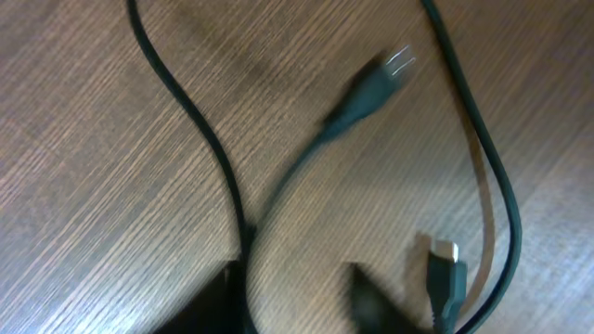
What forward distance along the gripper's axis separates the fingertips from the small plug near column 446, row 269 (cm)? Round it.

around 6 cm

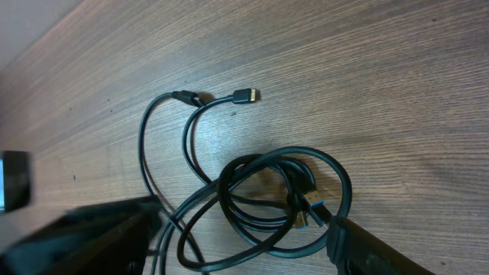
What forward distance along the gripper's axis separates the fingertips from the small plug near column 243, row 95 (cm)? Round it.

around 19 cm

